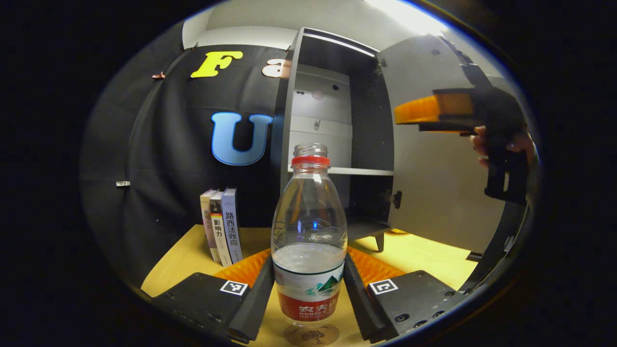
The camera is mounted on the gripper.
Q1. how far the spot at column 339, row 74 from the wooden table @ column 193, row 260
Reply in plain English.
A1. The direct distance between the spot at column 339, row 74 and the wooden table @ column 193, row 260 works out to 113.5 cm.

Q2. Using depth, how far is the spot at column 194, row 180 from the grey cabinet @ column 289, row 120? Reply in plain English.
A2. As the crow flies, the spot at column 194, row 180 to the grey cabinet @ column 289, row 120 is 60.5 cm.

Q3. camera to the wooden table @ column 193, row 260 distance pls
Reply in plain English.
A3. The wooden table @ column 193, row 260 appears at a camera distance of 32.0 cm.

Q4. What is the true 3D distance from the spot at column 265, row 186 to the spot at column 293, row 76? Reply in plain English.
A4. The distance of the spot at column 265, row 186 from the spot at column 293, row 76 is about 56.4 cm.

